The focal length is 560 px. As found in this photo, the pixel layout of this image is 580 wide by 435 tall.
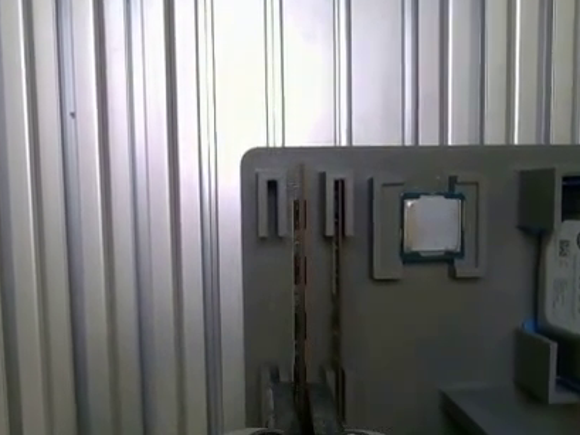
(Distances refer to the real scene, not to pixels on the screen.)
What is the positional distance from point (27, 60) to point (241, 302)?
184mm

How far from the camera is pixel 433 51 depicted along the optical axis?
1.086 ft

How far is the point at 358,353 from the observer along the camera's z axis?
0.324 metres

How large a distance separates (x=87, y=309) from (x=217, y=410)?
0.322ft

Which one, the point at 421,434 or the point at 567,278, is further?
the point at 421,434

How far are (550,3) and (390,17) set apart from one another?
9.5cm

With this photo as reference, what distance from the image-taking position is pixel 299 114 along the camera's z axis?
325 mm

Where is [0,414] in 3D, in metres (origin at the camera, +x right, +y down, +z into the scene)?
(-0.172, 0.117, 0.316)

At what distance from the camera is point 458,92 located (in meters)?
0.333

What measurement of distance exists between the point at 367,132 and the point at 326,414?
21.6 centimetres

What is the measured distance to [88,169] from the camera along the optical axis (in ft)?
1.039

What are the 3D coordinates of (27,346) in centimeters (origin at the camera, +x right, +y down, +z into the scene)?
(-15.4, 7.6, 31.6)

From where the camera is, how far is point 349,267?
1.055 feet

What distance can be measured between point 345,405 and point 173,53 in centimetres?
22.1

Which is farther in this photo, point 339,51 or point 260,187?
point 339,51

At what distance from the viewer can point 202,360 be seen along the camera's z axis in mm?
324

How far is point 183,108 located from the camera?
320 millimetres

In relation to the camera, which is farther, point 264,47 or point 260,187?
point 264,47

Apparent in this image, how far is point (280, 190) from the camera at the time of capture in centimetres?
29.9

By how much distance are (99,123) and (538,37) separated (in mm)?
257

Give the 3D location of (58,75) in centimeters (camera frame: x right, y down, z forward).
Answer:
(-13.1, -8.0, 31.4)
